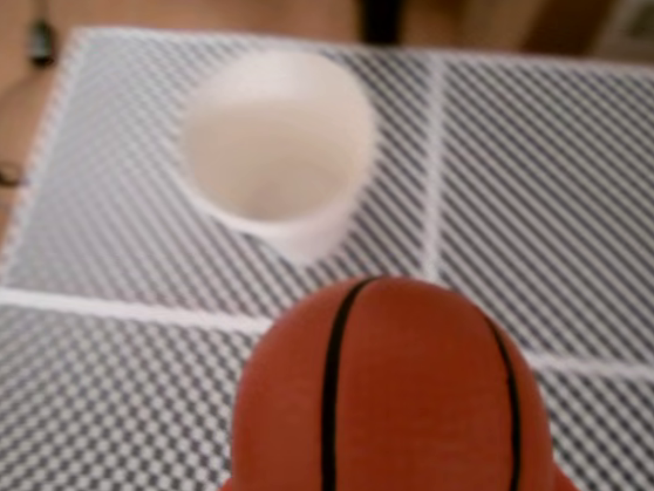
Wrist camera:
Tell me if the point at <18, 474> is nearer to the camera than 20 inches.
Options: Yes | No
Yes
Which of the two, the point at <158, 73> or the point at <588, 346>, is further from the camera?
Options: the point at <588, 346> | the point at <158, 73>
the point at <158, 73>
What distance separates the point at <144, 462> from the camera?
Options: 9.0 inches | 4.3 inches | 19.0 inches | 2.0 inches
9.0 inches
Check: the point at <176, 40> nearer than 7.1 inches to camera?
Options: Yes | No
No
I want to know how far the point at <525, 158> is from the camera.
Options: 2.7 inches | 5.4 inches | 10.5 inches
10.5 inches
